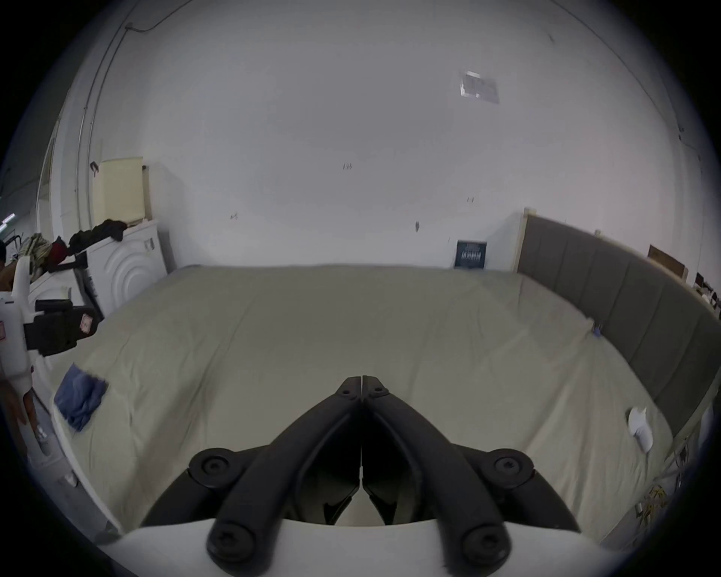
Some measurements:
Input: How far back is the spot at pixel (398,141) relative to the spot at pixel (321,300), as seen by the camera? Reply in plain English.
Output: Looks like 137 mm.
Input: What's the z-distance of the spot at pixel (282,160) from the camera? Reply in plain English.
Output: Estimated at 881 mm.
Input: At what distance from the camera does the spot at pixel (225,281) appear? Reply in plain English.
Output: It's roughly 837 mm from the lens.
